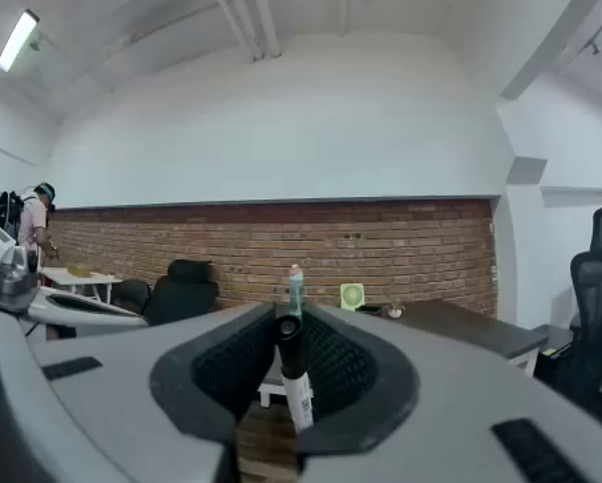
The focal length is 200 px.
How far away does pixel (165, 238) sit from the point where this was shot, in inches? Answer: I'd say 58.3 inches.
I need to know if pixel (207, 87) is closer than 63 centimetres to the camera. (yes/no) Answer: No.
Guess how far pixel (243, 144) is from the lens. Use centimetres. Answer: About 130.2 centimetres.
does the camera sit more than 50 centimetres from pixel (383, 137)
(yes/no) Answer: Yes.
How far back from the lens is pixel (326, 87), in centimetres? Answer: That's 126.5 centimetres.
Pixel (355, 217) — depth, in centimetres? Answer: Its depth is about 131.7 centimetres.
